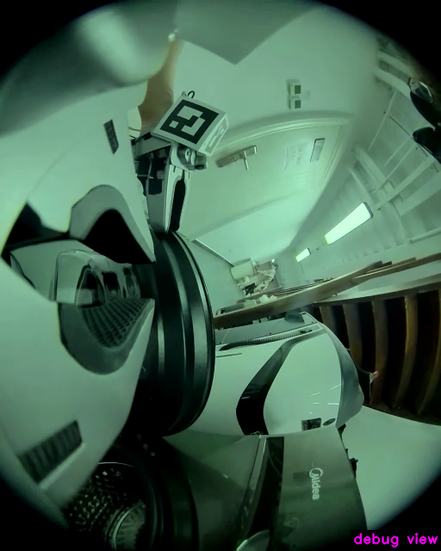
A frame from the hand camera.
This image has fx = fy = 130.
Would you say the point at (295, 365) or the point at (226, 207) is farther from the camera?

the point at (226, 207)

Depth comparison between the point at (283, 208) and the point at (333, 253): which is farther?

the point at (333, 253)

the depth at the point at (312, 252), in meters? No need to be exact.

3.5 m

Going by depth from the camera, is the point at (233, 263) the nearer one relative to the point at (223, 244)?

no

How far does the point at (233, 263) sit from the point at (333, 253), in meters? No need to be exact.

3.0 m

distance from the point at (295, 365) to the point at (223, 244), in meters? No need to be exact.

2.6 m

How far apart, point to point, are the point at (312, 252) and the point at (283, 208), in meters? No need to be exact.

2.5 m

